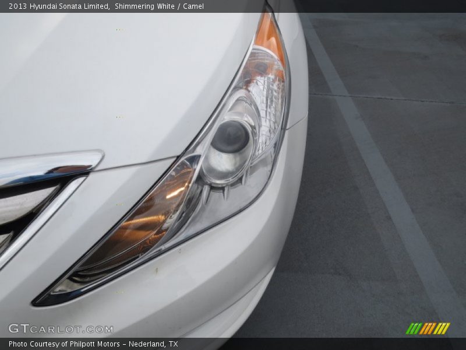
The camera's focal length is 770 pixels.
the clear headlight lens at pixel (201, 174) range from camera	4.0 feet
